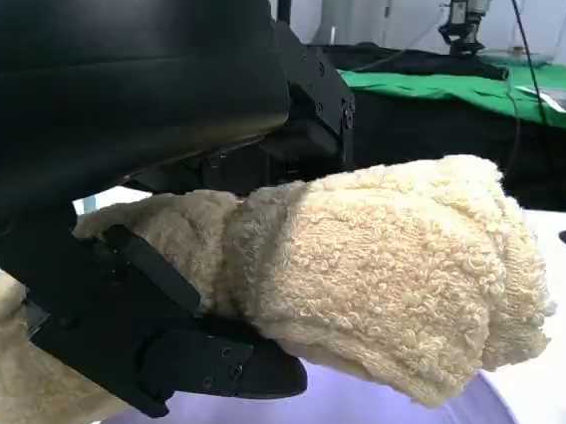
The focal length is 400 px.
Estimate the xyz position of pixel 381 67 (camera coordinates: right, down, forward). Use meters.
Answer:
(0.217, -0.322, 0.869)

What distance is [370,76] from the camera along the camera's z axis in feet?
2.536

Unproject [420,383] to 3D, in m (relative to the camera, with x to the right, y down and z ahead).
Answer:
(0.032, 0.041, 0.090)

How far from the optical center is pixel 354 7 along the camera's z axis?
5.629ft

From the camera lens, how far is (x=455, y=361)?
89 mm

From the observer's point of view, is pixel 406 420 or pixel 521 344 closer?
pixel 521 344

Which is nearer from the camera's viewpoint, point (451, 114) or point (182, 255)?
point (182, 255)

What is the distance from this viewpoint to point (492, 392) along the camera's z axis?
192mm

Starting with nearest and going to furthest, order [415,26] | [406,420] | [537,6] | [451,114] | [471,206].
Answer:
[471,206]
[406,420]
[451,114]
[537,6]
[415,26]

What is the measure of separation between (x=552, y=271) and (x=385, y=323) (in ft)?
1.114

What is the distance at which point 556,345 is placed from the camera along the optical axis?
0.259 m

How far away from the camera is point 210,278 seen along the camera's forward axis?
99 mm

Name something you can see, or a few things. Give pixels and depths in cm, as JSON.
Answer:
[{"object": "towel", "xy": [391, 282], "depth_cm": 9.0}]

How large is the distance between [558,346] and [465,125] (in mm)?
492

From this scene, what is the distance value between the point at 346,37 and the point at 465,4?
0.839 m

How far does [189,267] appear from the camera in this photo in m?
0.098

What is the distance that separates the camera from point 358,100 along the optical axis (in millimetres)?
685
